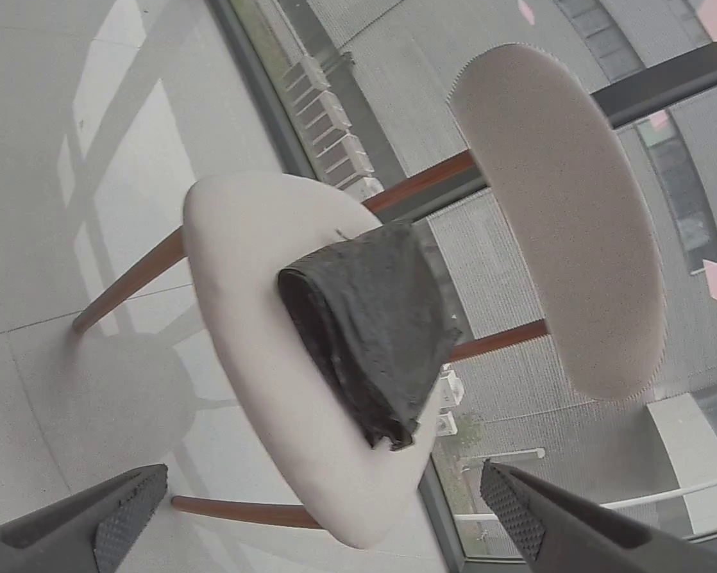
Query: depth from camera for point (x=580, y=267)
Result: 35.1 cm
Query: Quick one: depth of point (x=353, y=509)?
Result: 24.8 cm
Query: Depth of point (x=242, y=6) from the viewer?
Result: 101.1 cm
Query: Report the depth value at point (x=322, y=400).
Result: 25.1 cm
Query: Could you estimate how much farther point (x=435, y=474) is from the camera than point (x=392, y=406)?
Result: 77.3 cm
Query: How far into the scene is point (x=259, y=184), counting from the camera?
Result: 29.0 cm
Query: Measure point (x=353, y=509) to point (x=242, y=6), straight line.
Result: 153.5 cm
